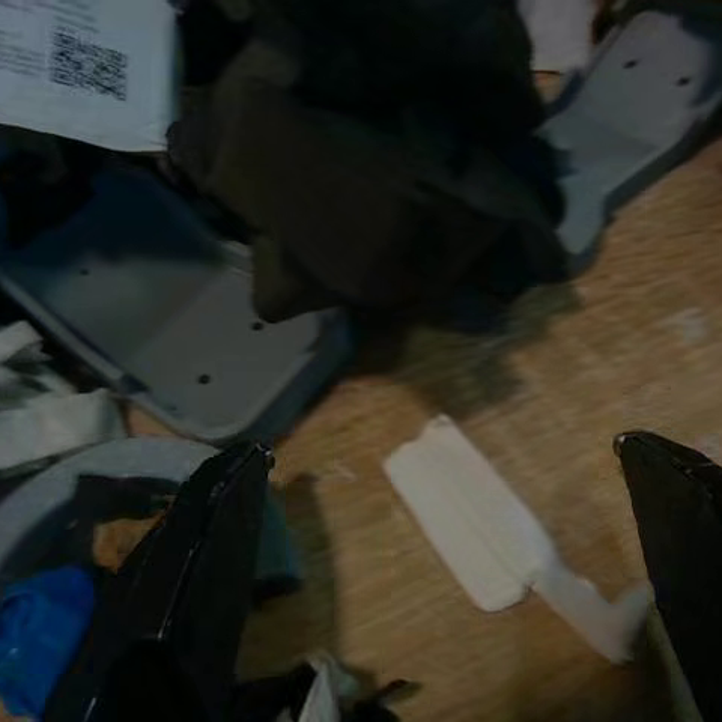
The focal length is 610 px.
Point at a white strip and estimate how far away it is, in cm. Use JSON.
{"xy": [479, 516], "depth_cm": 12.5}
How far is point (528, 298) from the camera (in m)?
0.162
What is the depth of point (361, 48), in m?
0.112
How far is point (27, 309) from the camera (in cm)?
14.3
